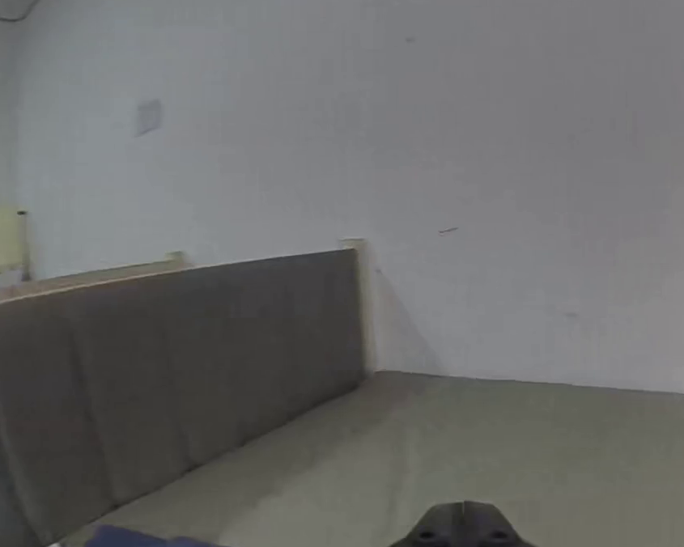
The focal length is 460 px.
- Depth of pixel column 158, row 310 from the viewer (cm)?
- It's roughly 77.8 cm from the lens.
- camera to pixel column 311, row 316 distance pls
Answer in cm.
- It's about 110.2 cm away.
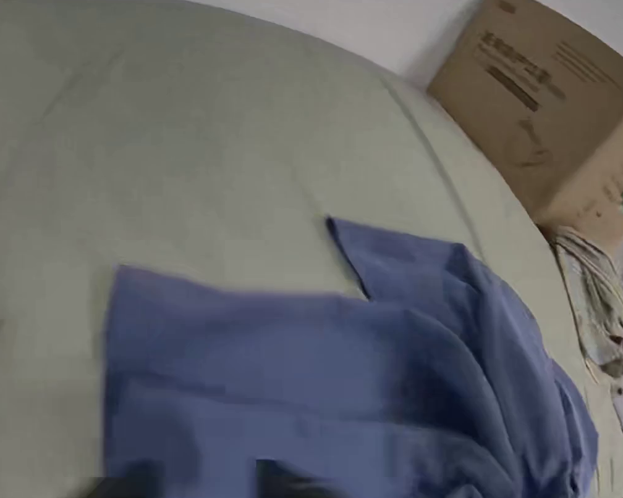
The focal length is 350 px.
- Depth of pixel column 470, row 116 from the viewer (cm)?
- It's roughly 97.9 cm from the lens.
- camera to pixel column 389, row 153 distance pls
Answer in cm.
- It's about 48.3 cm away.
